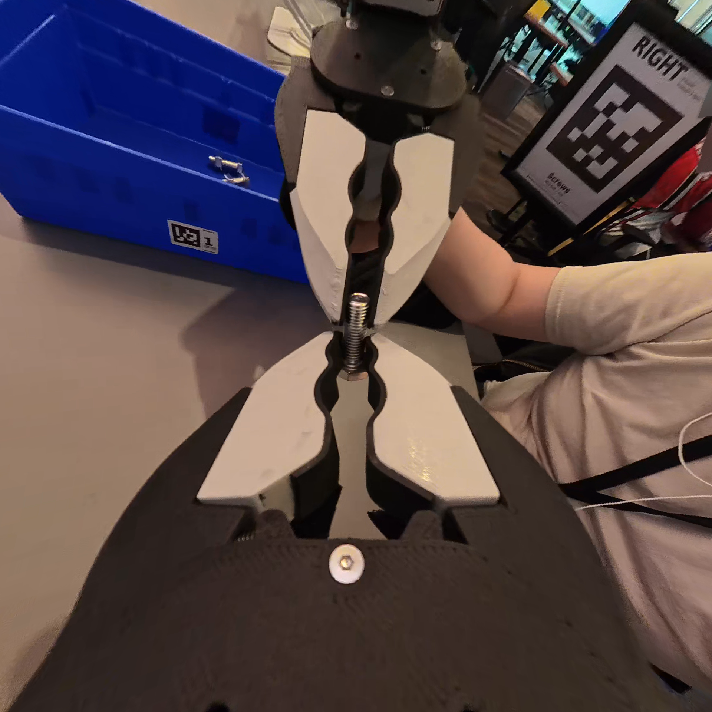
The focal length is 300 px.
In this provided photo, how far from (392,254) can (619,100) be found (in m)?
0.78

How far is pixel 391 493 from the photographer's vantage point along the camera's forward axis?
0.231ft

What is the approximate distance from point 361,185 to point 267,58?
71.6 cm

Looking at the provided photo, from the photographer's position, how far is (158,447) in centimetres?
22.0

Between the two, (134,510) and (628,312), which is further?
(628,312)

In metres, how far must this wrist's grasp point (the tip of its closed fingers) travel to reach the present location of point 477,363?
0.48

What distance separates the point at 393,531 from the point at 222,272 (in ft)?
0.98

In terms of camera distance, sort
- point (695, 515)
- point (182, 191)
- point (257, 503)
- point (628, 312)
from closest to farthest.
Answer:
point (257, 503) < point (182, 191) < point (695, 515) < point (628, 312)

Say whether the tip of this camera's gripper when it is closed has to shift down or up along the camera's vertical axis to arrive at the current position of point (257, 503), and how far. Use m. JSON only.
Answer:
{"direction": "down", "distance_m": 0.040}

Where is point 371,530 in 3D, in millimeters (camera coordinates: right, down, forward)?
(13, 148, 255)

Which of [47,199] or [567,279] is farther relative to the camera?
[567,279]

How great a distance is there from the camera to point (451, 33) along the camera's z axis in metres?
1.78

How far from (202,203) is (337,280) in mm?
196

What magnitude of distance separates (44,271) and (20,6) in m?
0.20

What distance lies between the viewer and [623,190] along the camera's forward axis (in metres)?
0.62

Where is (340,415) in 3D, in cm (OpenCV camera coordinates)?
(-1.5, 5.7, 29.0)

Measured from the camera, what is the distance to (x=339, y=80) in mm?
129

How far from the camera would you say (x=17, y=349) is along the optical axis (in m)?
0.21

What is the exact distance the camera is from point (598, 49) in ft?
1.77

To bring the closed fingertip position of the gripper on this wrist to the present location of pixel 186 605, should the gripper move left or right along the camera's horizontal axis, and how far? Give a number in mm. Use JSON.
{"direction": "left", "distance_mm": 25}

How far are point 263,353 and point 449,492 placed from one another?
0.817 feet

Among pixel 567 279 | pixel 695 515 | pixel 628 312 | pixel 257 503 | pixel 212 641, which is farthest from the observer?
pixel 567 279

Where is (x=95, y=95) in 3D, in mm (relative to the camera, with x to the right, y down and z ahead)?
(-284, -284, 326)

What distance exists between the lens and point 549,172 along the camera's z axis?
68.1 cm

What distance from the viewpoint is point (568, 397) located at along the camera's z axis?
36.3cm

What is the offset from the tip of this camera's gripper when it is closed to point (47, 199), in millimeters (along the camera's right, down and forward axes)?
(-243, -115, 92)

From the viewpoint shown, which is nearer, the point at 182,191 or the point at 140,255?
the point at 182,191
